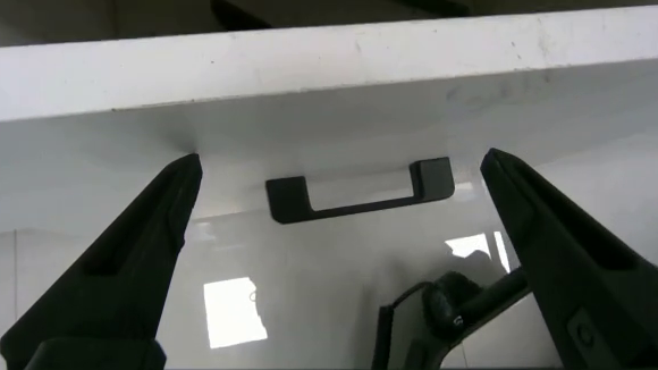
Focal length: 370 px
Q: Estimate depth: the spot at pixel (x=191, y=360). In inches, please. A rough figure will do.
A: 9 inches.
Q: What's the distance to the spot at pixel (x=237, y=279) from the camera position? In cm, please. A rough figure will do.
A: 24 centimetres.
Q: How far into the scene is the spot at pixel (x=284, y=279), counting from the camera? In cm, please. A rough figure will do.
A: 25 centimetres.
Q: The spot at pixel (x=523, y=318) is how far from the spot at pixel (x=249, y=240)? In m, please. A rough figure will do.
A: 0.22 metres.
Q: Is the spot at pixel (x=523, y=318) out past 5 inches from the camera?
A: Yes.
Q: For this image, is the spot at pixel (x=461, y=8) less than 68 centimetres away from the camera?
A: Yes.
